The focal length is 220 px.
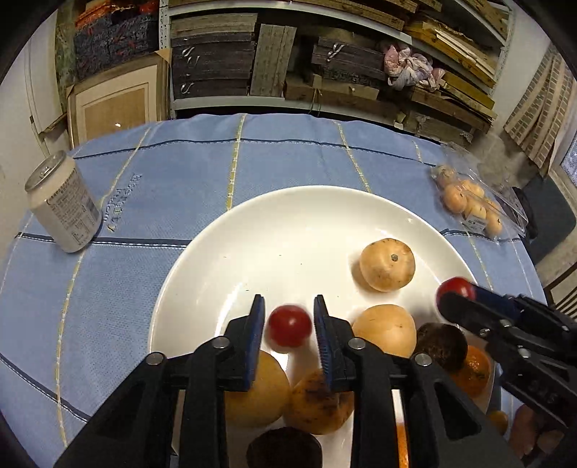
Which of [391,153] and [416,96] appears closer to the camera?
[391,153]

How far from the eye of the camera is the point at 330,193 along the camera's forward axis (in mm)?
184

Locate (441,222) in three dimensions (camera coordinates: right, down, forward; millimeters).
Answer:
(199, -30, 241)

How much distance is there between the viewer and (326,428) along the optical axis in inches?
3.30

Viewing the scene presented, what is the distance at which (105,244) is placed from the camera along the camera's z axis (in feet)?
0.523

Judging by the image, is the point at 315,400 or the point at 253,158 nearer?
the point at 315,400

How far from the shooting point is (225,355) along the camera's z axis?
73 millimetres

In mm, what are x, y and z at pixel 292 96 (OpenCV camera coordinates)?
(13, -727, 906)

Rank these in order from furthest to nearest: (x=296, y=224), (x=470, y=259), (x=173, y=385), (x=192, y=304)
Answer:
(x=470, y=259) → (x=296, y=224) → (x=192, y=304) → (x=173, y=385)

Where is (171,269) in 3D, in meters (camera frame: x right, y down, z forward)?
(-0.071, 0.015, 0.120)

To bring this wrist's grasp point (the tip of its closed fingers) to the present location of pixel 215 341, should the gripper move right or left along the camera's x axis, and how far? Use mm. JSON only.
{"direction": "left", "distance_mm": 29}

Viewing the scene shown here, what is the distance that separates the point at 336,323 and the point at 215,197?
170mm

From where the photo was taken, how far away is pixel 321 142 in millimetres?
297

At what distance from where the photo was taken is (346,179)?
0.256 metres

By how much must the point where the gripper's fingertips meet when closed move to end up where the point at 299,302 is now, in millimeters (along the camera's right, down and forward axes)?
(7, 6, 25)

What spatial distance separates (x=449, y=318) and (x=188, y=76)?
1.205m

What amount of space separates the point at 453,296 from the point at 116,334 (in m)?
0.236

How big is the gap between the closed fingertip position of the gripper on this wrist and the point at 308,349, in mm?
38

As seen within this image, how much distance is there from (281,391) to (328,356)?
0.036m

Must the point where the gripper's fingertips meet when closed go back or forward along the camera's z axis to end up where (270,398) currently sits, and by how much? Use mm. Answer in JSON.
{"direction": "back", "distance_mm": 44}

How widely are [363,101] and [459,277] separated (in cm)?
113.5

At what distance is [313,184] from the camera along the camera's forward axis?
0.241 metres

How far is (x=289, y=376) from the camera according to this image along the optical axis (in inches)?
4.96

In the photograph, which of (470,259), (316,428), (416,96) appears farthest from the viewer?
(416,96)

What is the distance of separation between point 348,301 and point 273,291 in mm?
58

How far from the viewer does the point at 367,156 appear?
0.296m

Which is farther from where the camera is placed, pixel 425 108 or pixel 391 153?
pixel 425 108
